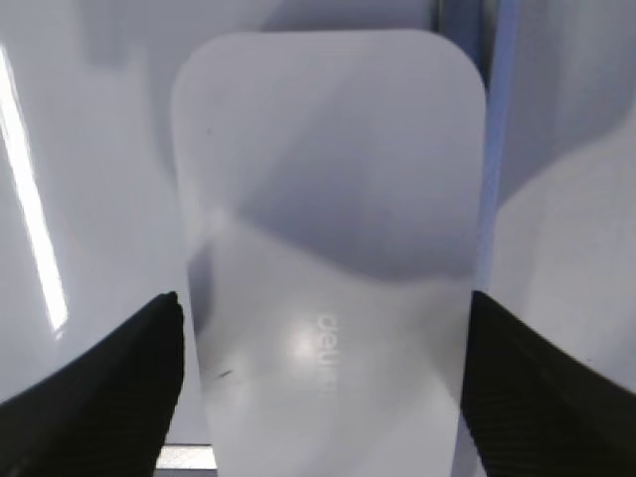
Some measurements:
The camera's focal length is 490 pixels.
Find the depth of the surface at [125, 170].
13.5cm

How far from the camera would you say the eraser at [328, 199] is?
10.3cm

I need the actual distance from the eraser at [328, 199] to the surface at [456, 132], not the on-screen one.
2.9cm

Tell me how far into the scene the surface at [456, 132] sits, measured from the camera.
9.9cm

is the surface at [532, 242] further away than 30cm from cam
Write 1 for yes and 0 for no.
0

